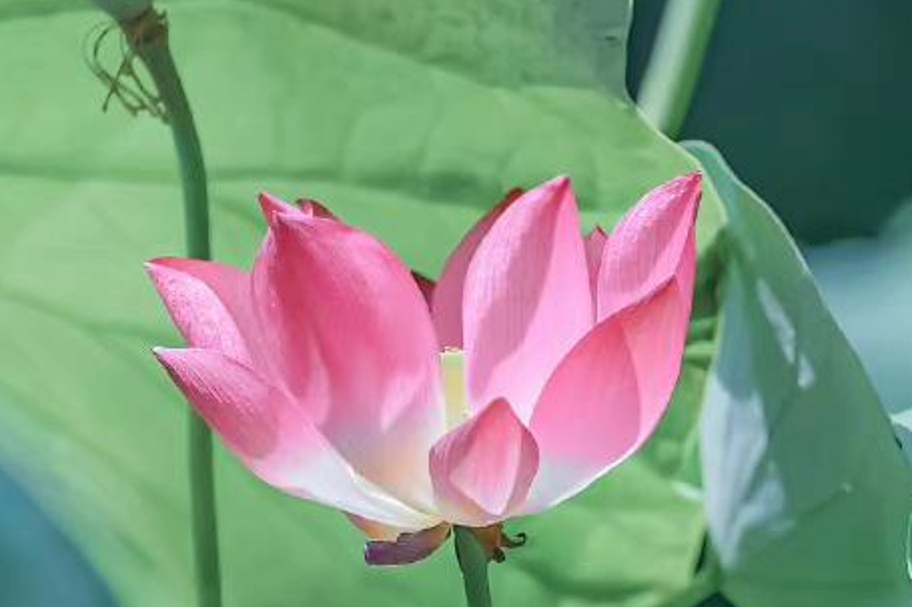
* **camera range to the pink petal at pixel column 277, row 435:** 1.29 m
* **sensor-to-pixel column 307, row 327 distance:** 1.29 m
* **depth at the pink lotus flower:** 1.33 m
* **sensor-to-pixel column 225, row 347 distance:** 1.31 m
